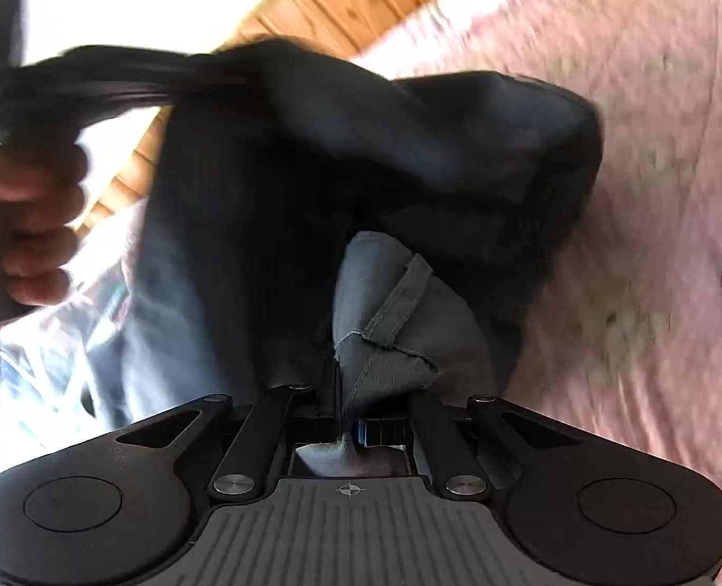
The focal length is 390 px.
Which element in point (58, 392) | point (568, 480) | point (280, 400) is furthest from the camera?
point (58, 392)

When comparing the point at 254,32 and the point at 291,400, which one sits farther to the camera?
the point at 254,32

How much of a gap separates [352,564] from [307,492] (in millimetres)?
17

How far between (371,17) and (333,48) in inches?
3.66

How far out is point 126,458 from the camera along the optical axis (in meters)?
0.060

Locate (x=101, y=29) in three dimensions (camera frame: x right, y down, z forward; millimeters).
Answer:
(-462, -482, 465)

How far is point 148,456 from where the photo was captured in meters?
0.062

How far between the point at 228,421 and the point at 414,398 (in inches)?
1.85

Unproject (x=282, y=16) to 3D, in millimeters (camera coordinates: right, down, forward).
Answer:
(-134, -484, 546)

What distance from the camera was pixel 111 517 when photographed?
0.044 metres

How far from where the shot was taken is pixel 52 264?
0.450ft

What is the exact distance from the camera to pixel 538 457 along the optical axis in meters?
0.065

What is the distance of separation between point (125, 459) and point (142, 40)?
0.745m

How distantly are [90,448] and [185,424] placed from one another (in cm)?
2.5

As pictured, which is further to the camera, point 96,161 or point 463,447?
point 96,161

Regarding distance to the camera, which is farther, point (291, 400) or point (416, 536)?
point (291, 400)

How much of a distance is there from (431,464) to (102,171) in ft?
2.785

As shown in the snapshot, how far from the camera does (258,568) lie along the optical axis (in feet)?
0.133

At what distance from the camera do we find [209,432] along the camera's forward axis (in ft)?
0.253

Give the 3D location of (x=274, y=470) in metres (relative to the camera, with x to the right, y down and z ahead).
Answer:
(-0.016, 0.032, 0.065)

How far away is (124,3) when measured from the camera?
449mm

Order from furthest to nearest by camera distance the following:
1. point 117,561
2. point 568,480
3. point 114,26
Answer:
point 114,26, point 568,480, point 117,561

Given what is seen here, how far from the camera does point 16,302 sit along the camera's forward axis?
13.1cm
